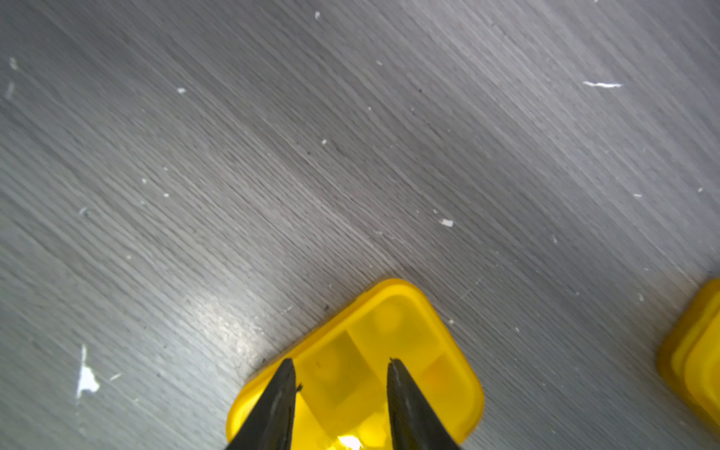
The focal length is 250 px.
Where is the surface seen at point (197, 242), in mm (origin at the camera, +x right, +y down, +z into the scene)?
(-68, 7, 112)

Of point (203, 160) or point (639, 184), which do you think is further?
point (639, 184)

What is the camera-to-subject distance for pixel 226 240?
4.46 inches

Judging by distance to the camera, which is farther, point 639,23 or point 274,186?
point 639,23

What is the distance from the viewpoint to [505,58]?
130 mm

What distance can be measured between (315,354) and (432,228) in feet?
0.250

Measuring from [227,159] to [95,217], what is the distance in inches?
2.32

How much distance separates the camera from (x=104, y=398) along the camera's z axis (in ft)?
0.350

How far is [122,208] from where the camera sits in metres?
0.108

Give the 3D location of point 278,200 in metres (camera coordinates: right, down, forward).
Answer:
(-0.033, -0.011, 0.116)

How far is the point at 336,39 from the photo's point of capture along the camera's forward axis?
0.121m

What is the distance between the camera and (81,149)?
0.350 ft

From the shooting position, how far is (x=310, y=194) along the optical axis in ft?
0.387

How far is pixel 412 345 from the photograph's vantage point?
108mm

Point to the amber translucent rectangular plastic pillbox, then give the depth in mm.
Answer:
(408, 338), 108 mm

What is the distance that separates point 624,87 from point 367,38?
143 millimetres

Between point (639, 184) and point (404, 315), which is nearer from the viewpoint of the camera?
point (404, 315)

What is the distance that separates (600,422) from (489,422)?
62 millimetres
